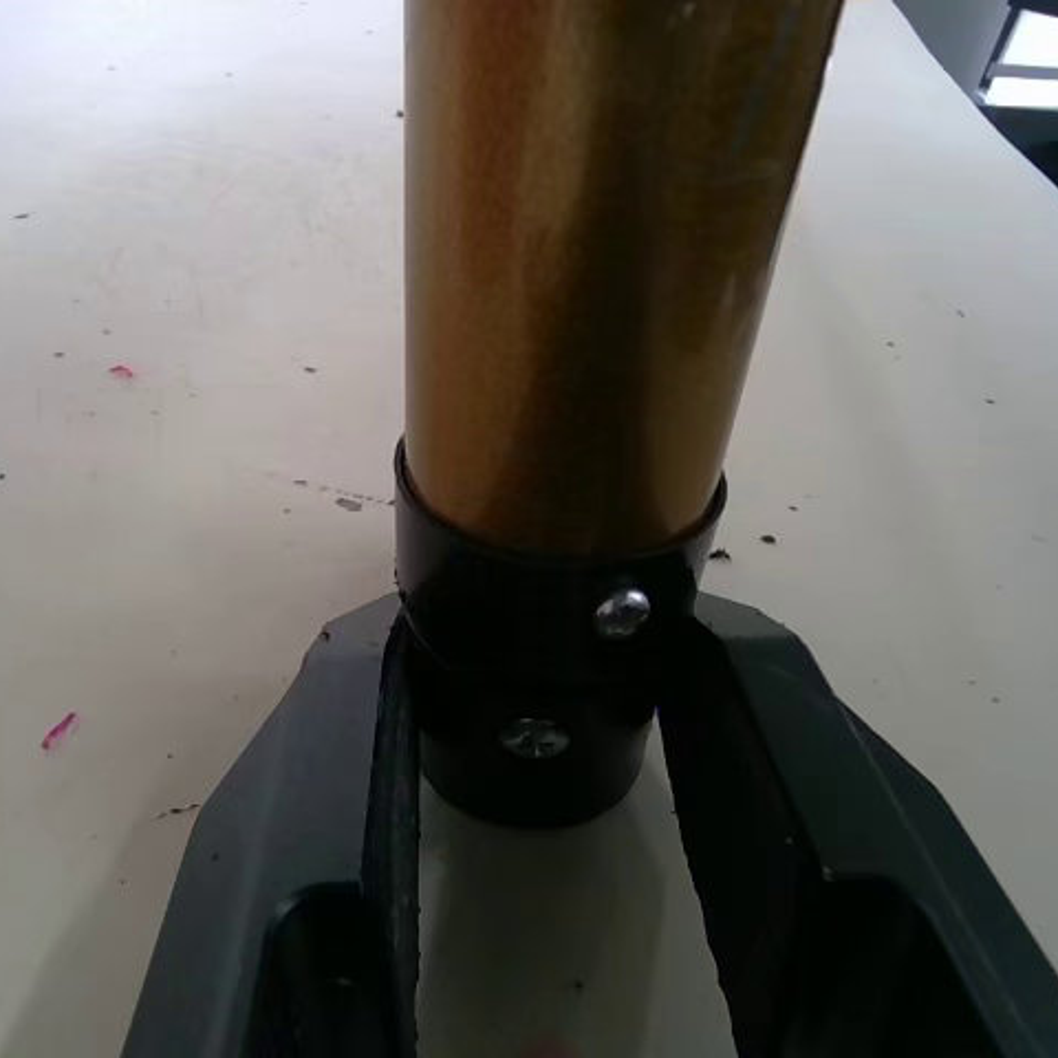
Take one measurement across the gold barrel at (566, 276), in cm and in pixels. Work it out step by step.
Actual size ≈ 2.6 cm
Endpoints: (408, 275), (767, 278)
Size in the image = √((767 − 408)² + (278 − 275)²) = 359 px
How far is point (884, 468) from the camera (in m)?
0.15
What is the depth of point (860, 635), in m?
0.12
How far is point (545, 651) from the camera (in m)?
0.08
